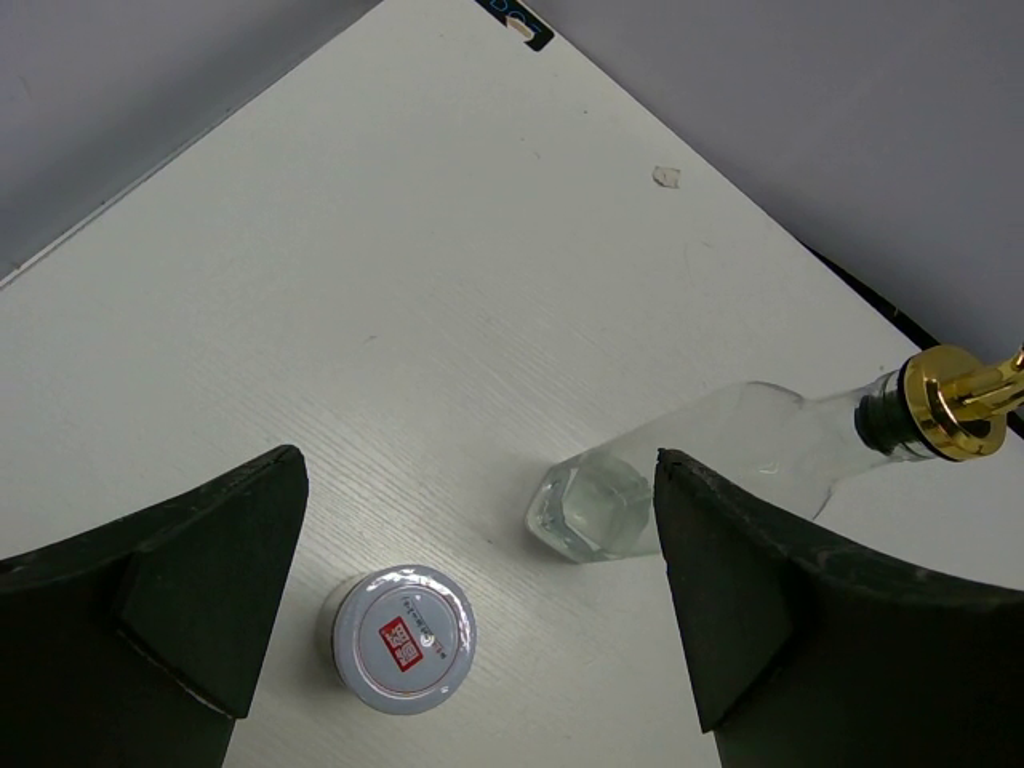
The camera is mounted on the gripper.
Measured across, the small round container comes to 6.2 centimetres.
